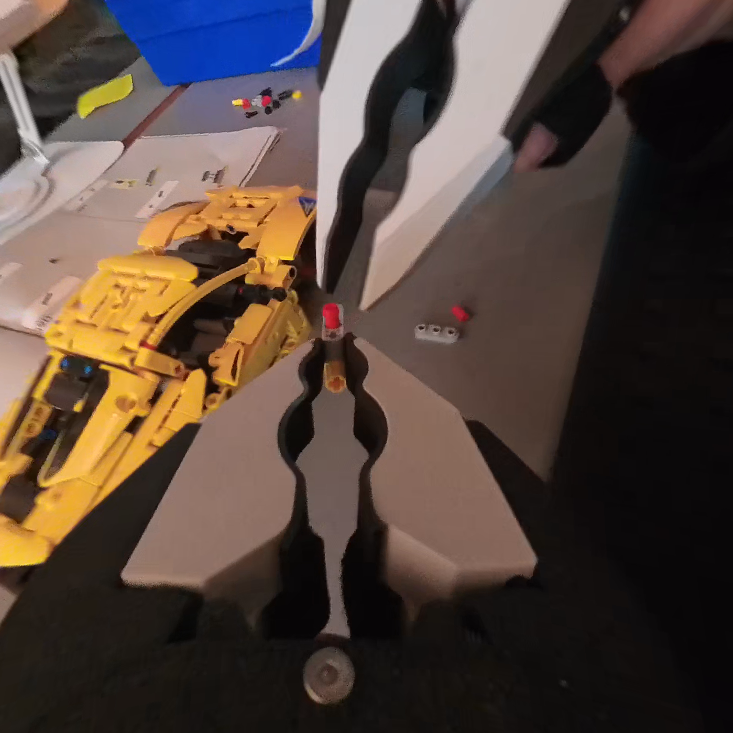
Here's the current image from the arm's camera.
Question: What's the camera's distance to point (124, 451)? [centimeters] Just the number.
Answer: 17.0

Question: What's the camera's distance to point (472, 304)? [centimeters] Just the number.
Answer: 23.7

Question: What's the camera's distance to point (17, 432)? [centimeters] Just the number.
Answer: 17.6

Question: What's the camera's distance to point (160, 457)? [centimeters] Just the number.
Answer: 8.2

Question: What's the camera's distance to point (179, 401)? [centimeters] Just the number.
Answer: 18.0

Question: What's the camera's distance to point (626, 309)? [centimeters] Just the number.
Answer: 19.5

